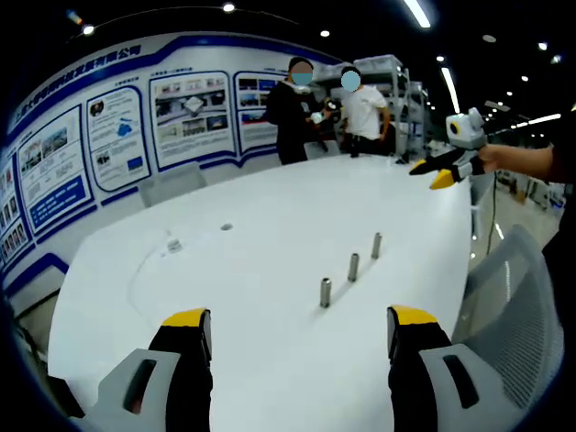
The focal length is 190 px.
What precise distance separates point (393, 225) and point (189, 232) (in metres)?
0.615

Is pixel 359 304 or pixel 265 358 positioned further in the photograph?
pixel 359 304

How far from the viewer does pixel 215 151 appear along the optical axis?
80.84 inches

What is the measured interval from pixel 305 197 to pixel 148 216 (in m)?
0.725

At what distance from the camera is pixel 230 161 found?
7.280 ft

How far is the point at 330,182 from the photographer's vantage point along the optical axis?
0.911m

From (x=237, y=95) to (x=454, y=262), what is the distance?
2480 millimetres

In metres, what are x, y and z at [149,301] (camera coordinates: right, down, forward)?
(-0.287, 0.173, 0.297)

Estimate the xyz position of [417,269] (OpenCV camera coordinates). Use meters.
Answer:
(0.267, 0.109, 0.326)

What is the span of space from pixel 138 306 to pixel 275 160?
2.525m

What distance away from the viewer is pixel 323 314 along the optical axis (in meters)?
0.274

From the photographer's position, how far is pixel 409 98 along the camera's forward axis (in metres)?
1.977

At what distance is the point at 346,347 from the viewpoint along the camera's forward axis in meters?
0.214

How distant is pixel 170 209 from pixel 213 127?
155.0 centimetres

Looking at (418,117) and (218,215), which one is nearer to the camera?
(218,215)

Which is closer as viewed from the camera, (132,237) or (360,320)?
(360,320)

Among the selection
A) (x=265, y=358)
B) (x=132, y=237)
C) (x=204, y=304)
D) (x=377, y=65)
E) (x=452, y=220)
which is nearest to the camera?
(x=265, y=358)

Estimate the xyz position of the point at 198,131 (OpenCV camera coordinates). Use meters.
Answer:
(-0.995, -0.933, 1.846)

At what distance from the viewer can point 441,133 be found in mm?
3307

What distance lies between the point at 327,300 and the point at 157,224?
0.683 metres

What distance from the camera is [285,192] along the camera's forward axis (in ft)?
2.688

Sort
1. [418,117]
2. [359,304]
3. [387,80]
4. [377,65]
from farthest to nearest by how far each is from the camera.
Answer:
[418,117] > [387,80] > [377,65] > [359,304]

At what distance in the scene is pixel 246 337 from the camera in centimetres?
24.3
